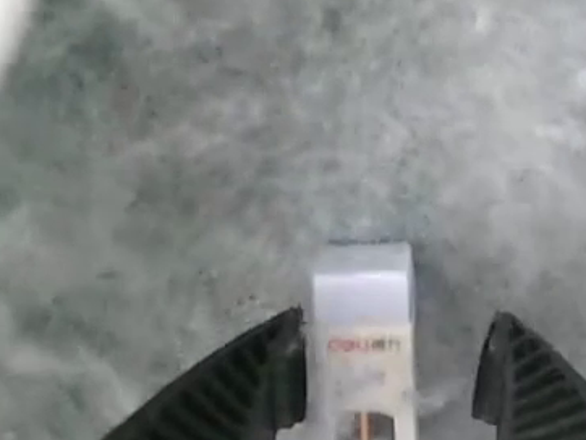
[request] Quick one: depth of the spot at <60, 206> (cm)?
[reply] 14.9
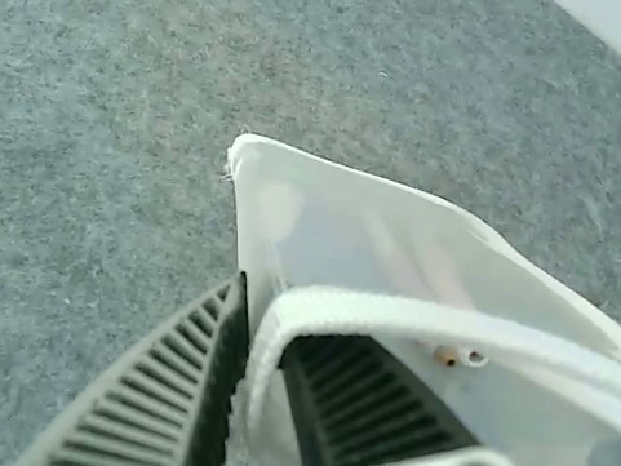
[request] Quick one: depth of the spot at <520, 83> (cm)?
[reply] 41.2
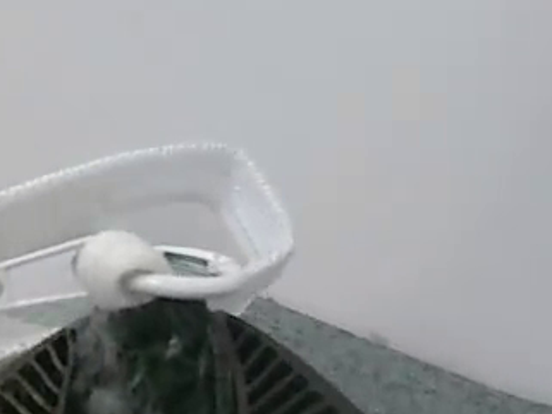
[request] Quick one: depth of the spot at <248, 83> (cm)?
[reply] 47.9
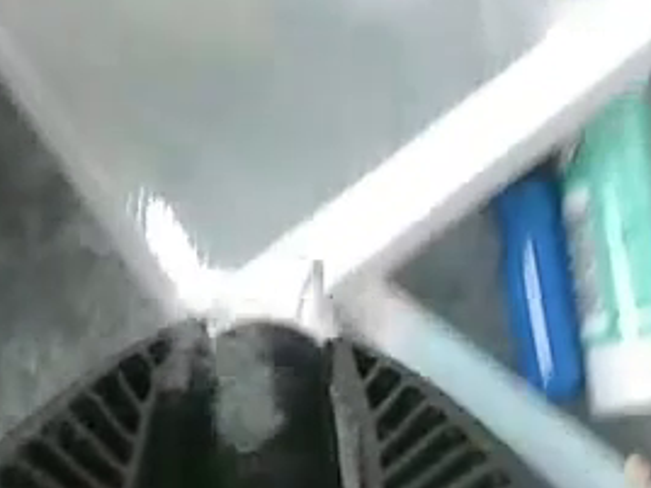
[request] Quick one: depth of the blue tube near <533, 287> (cm)?
[reply] 21.7
